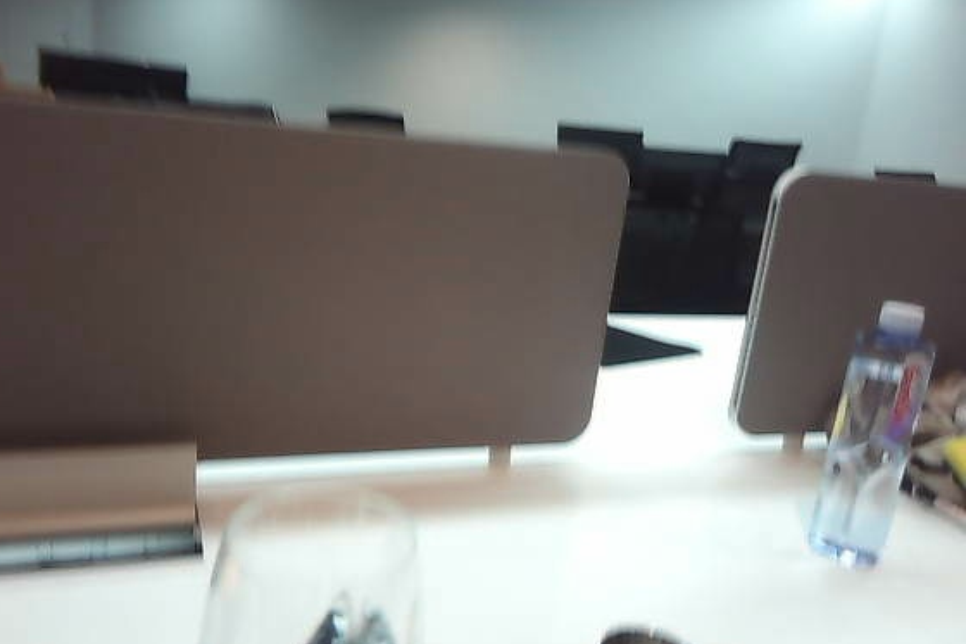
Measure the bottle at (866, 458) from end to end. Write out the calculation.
Actual size ≈ 23.6 cm
Endpoints: (841, 562), (905, 304)
Apparent size = √((905 − 841)² + (562 − 304)²) = 266 px
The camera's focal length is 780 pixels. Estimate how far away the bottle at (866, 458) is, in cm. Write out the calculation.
Distance = focal length × actual size / apparent size = 780 × 23.6 / 266 = 69.2 cm
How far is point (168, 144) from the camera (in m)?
0.636
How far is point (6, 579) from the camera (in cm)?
56.2
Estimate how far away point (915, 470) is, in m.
0.855
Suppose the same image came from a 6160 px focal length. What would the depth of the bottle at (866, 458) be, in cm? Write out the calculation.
Distance = focal length × actual size / apparent size = 6160 × 23.6 / 266 = 546.5 cm
